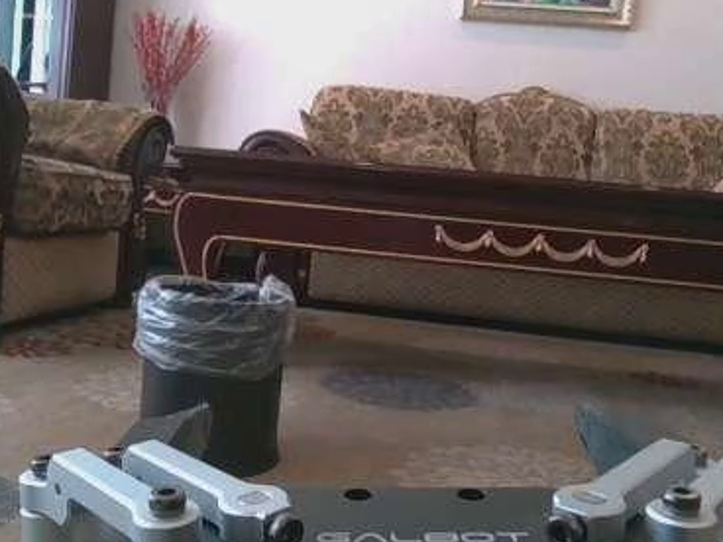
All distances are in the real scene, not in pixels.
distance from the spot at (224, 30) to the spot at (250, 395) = 3.10 m.
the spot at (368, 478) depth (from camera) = 1.19 m.
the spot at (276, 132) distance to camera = 2.94 m.
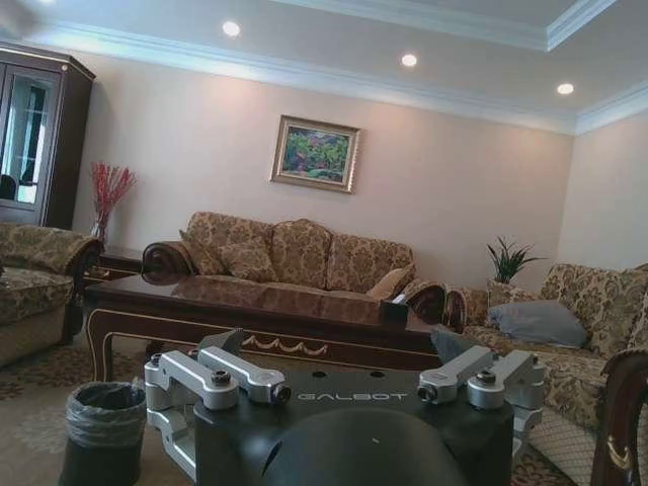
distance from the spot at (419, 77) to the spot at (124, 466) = 3.73 m.
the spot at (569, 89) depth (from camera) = 3.50 m.
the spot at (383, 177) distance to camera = 3.90 m.
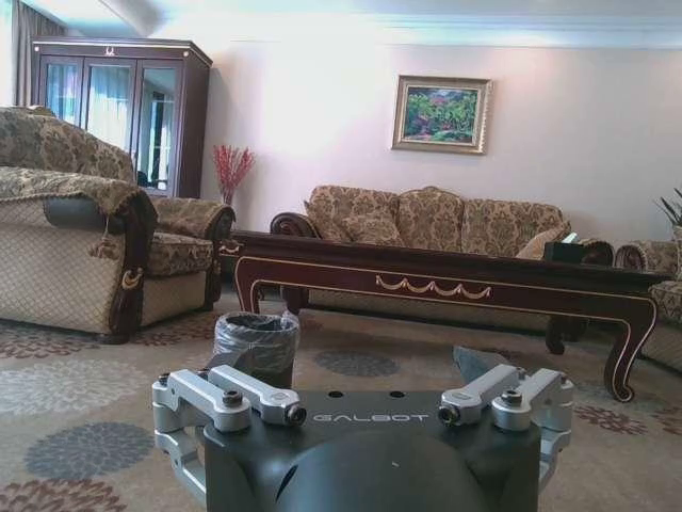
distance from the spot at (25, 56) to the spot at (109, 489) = 4.42 m.
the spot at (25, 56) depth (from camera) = 3.75 m.
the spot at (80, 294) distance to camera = 1.68 m.
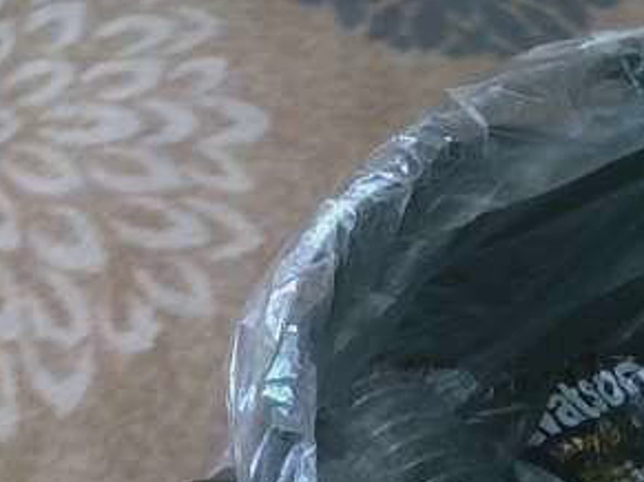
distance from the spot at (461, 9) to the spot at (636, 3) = 0.16 m.
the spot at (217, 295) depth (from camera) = 0.53 m.
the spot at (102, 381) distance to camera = 0.47 m.
